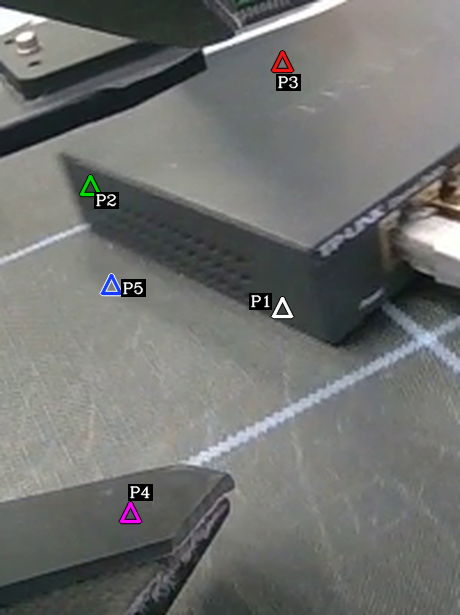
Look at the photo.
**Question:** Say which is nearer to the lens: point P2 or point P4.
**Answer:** point P4

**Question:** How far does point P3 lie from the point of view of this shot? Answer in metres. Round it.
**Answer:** 0.28

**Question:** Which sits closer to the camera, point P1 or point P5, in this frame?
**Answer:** point P1

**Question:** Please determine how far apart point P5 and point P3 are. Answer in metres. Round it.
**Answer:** 0.09

